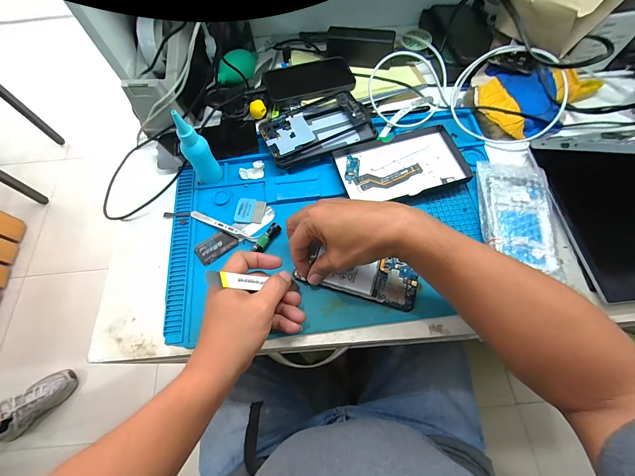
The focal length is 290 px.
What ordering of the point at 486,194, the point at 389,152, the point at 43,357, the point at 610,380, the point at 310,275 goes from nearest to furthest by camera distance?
the point at 610,380 < the point at 310,275 < the point at 486,194 < the point at 389,152 < the point at 43,357

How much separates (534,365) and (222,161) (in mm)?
459

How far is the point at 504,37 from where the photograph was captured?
0.512m

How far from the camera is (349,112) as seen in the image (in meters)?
0.456

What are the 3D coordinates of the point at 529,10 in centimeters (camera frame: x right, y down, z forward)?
(31.6, -34.1, 42.8)

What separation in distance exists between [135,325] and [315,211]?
273 mm

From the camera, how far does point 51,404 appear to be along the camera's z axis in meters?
0.985

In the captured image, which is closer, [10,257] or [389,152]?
[389,152]

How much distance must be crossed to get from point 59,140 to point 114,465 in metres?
1.782

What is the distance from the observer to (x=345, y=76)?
542 millimetres

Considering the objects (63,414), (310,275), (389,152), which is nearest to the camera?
(310,275)

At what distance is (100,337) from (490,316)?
442 mm

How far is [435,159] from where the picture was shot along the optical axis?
0.434 metres

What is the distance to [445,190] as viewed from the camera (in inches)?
16.63

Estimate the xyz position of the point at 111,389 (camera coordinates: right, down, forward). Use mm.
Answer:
(-777, 571, 1082)

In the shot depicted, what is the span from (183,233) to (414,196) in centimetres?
32.8

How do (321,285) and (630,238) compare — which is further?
(630,238)

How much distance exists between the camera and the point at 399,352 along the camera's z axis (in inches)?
20.86

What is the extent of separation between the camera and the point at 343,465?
0.932ft

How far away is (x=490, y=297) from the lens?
25.5 centimetres

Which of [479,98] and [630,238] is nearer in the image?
[479,98]

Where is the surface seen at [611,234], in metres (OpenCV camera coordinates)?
(0.726, -0.010, 0.708)

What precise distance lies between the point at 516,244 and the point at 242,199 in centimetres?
37.4
